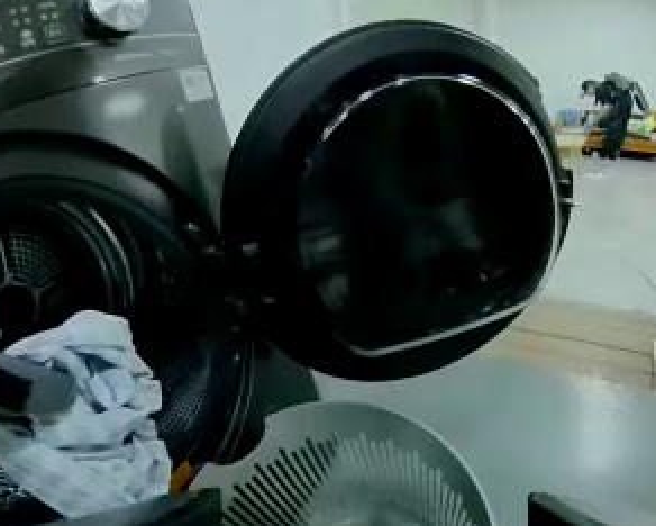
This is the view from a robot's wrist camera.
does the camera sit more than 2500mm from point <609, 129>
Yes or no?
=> yes
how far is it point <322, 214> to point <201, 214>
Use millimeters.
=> Approximately 145mm.
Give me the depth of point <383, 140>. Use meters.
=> Roughly 0.343m from the viewpoint.
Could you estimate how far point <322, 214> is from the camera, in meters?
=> The depth is 0.354m.
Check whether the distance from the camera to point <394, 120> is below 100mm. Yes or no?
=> no
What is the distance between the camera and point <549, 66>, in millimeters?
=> 4154mm from the camera.
